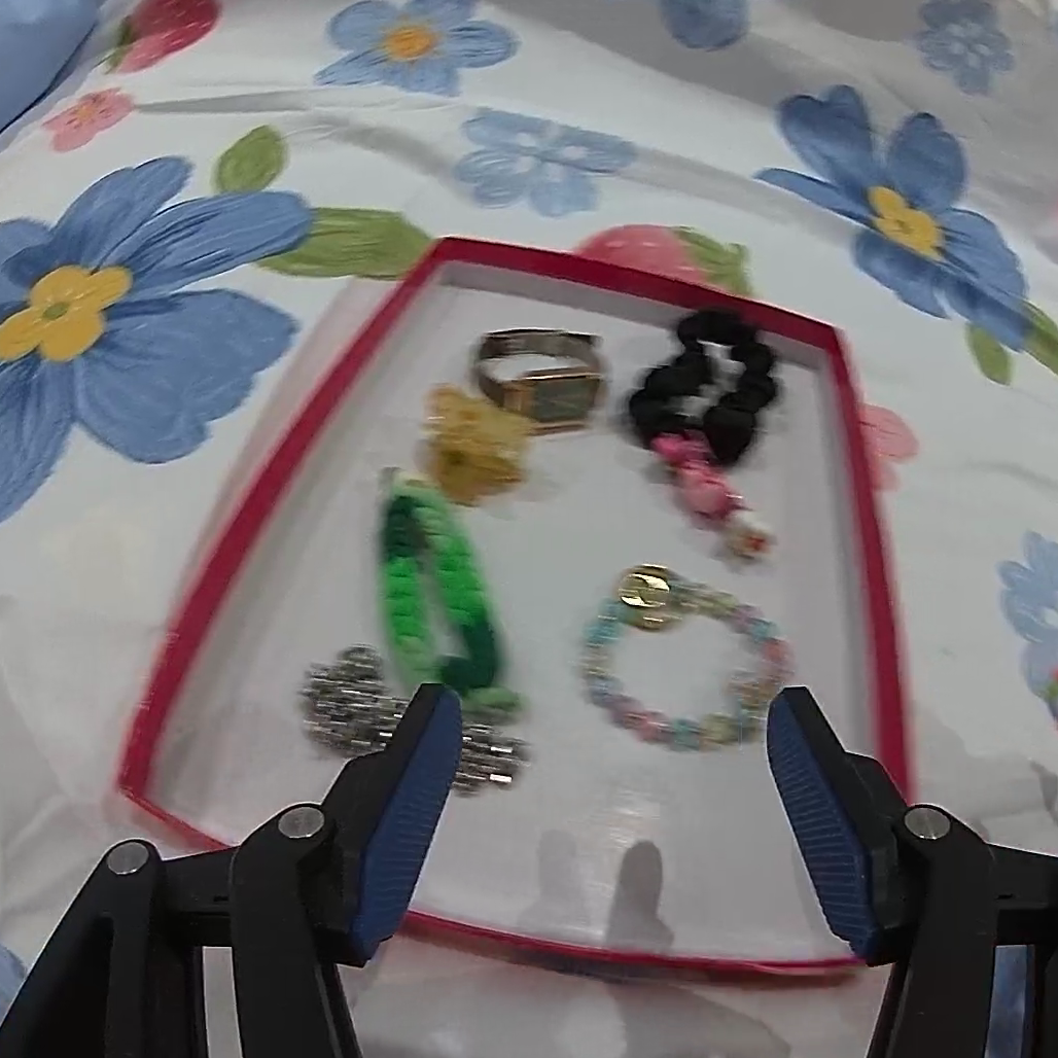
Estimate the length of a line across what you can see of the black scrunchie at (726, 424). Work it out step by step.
Real size ≈ 4.8 cm
Edges: (665, 364), (757, 425)
Size in pixels = √((757 − 665)² + (425 − 364)²) = 110 px
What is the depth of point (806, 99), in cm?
42.4
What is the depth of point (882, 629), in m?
0.201
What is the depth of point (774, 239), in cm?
37.8
